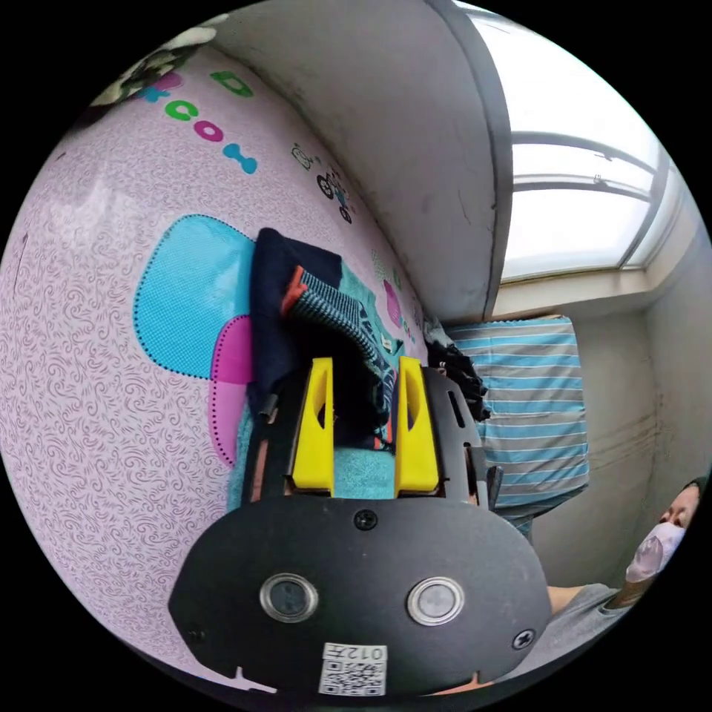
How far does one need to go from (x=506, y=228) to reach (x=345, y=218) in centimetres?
66.0

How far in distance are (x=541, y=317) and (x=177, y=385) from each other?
1.89 metres

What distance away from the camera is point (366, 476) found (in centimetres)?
27.9

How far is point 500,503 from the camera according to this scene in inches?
38.73

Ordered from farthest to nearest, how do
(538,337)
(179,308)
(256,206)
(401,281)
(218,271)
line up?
(538,337) → (401,281) → (256,206) → (218,271) → (179,308)

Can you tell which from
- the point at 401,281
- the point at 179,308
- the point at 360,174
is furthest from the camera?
the point at 401,281

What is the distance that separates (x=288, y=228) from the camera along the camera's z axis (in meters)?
0.22

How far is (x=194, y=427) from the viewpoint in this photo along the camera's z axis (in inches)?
4.21

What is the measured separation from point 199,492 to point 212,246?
0.18m

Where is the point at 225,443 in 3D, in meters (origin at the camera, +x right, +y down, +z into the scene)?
(-0.094, 0.057, 0.124)

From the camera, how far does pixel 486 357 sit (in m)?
1.24

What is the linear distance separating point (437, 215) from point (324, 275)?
62.8 cm

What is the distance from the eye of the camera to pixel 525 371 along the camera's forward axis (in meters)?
1.11

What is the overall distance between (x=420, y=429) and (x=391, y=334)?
0.47 m

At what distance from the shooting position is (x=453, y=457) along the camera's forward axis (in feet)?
0.22

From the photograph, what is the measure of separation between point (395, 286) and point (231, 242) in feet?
2.02

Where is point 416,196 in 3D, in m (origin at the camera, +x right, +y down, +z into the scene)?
(0.187, -0.532, 0.533)

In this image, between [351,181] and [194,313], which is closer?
[194,313]

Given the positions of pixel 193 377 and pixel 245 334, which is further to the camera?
pixel 245 334

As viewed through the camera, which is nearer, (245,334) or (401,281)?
(245,334)

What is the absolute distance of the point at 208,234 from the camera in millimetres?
126

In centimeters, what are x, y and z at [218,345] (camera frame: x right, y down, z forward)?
(-10.2, -1.2, 13.3)

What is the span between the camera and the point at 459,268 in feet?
2.89
